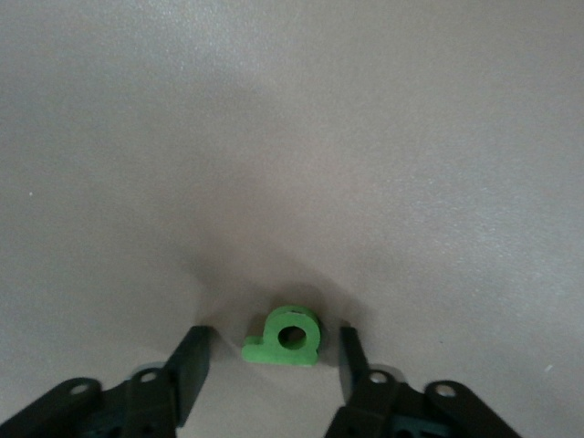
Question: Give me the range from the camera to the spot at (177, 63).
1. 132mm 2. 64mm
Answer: 1

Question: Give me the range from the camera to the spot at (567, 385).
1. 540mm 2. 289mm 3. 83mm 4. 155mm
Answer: 4

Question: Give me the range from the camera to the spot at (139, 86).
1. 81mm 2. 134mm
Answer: 2

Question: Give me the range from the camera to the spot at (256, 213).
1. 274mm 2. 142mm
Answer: 2

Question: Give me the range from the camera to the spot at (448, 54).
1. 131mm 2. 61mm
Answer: 1

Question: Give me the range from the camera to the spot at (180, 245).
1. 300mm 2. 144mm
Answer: 2

